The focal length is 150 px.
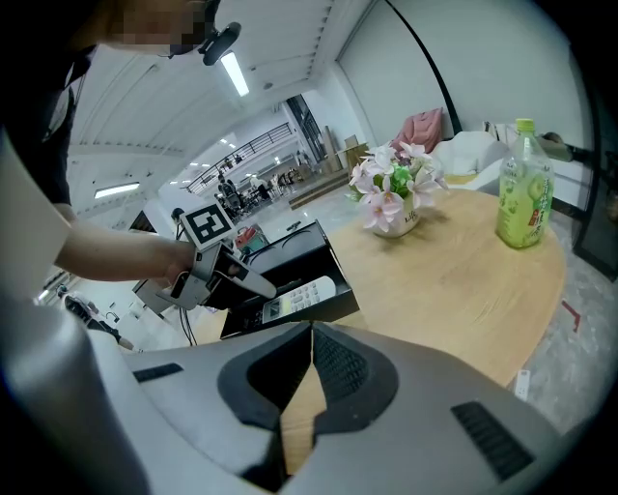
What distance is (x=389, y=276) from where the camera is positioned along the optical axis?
236mm

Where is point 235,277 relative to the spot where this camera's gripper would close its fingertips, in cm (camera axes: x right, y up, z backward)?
(-10.3, 1.2, -9.1)

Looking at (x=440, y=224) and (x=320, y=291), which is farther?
(x=440, y=224)

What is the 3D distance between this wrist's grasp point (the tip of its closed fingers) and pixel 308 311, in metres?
0.09

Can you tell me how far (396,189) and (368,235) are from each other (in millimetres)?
145

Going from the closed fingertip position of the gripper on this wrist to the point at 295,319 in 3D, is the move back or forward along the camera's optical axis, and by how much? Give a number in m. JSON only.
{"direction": "forward", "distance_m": 0.093}

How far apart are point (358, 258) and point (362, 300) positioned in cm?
10.9

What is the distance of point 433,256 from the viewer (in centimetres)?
21.7

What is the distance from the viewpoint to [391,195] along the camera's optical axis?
0.731ft

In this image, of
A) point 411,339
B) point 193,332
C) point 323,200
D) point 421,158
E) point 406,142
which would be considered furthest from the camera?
point 323,200

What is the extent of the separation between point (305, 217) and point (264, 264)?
7.131ft

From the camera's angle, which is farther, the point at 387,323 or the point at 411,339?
the point at 387,323

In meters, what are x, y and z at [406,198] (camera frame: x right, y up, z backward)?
(0.199, 0.106, -0.262)

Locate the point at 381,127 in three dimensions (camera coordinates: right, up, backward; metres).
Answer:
(1.265, 2.170, -1.973)

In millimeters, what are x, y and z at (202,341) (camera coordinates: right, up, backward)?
(-291, -248, -301)

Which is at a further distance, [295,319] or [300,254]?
[300,254]

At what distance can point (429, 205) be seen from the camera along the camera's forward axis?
0.674 ft

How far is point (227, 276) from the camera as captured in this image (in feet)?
0.64

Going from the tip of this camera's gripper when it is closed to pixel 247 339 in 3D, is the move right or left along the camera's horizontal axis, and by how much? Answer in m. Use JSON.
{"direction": "left", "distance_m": 0.030}

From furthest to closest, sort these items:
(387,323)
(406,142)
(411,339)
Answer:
(406,142) > (387,323) > (411,339)

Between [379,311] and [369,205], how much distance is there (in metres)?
0.18

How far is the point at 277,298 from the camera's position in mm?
243

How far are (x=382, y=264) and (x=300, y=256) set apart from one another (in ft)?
0.53

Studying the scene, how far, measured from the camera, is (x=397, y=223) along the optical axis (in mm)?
284

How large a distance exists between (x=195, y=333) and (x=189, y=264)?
13.80 inches

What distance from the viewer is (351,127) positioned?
8.136 ft

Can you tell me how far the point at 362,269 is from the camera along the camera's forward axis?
280 millimetres
